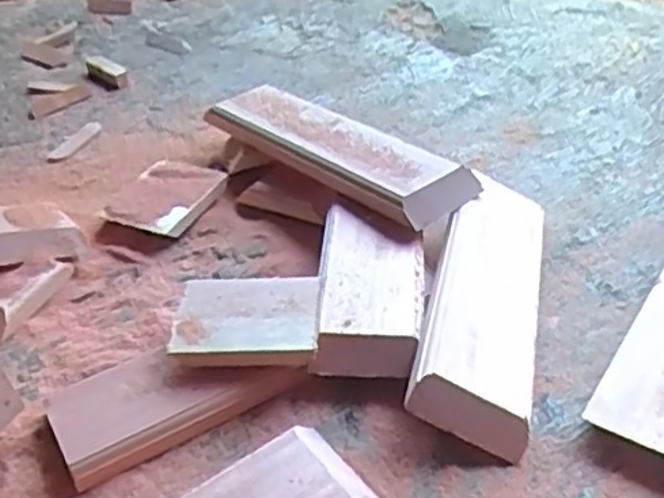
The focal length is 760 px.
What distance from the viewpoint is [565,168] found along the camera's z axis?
103.2 centimetres

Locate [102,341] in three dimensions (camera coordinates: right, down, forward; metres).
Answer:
(-0.247, 0.099, 0.821)

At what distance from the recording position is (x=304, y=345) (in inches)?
27.97

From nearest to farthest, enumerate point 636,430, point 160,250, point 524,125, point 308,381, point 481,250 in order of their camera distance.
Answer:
point 636,430 → point 308,381 → point 481,250 → point 160,250 → point 524,125

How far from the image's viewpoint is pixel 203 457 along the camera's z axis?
0.69 metres

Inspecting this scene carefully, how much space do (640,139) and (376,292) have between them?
1.771ft

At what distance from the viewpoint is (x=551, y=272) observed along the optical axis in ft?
2.81

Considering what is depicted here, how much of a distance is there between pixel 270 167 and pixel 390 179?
194mm

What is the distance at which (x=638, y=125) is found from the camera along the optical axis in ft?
3.63

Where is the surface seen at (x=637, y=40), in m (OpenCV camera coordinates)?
(0.538, -0.368, 1.337)

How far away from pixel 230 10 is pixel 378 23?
322mm

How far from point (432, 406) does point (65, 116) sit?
0.87 meters

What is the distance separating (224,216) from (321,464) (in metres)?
0.44

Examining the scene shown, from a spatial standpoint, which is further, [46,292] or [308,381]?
[46,292]

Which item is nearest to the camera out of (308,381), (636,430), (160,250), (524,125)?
(636,430)

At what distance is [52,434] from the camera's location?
27.85 inches

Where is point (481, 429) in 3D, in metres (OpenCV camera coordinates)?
(0.130, 0.157, 0.658)

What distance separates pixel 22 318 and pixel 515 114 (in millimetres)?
750

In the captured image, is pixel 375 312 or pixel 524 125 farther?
pixel 524 125

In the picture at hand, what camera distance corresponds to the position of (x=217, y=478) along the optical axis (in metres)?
0.64

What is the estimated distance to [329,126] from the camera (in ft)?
3.23

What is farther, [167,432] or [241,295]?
[241,295]

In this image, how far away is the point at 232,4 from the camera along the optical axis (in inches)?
63.66
